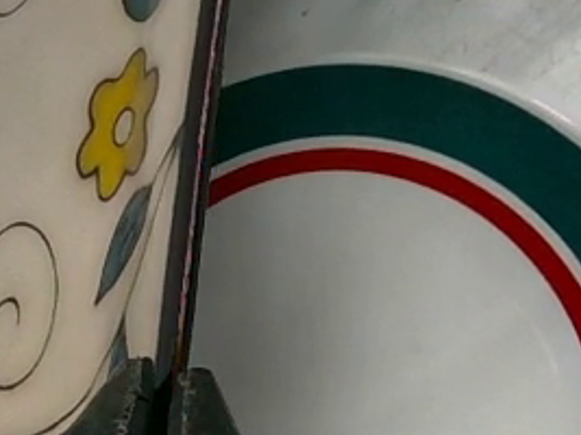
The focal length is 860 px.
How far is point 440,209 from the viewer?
0.755 ft

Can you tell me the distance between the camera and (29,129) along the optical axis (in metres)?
0.217

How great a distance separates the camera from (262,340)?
241mm

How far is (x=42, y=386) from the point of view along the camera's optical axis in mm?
188

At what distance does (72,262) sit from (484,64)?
126mm

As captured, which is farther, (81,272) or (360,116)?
(360,116)

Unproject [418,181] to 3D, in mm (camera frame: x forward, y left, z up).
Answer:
(233, -33, 9)

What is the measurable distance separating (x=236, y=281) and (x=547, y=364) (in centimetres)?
8.7

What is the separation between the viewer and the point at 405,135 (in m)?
0.233

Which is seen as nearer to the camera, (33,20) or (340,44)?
(33,20)

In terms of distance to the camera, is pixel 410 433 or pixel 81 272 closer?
pixel 81 272

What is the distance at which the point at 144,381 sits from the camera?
0.131 meters

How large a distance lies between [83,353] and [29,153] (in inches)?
2.42

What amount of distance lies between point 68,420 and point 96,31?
0.306 ft

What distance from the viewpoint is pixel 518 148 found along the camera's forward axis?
0.219 metres

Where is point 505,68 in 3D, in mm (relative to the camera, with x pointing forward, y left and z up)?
(242, -57, 40)

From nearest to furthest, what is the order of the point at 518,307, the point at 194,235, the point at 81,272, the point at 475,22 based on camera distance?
the point at 194,235
the point at 81,272
the point at 518,307
the point at 475,22

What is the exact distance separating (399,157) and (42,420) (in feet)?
0.380

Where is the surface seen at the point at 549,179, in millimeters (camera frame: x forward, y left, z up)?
(215, -62, 9)

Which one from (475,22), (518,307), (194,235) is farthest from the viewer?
(475,22)

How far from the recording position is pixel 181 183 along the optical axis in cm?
16.1

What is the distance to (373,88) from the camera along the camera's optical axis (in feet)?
0.766
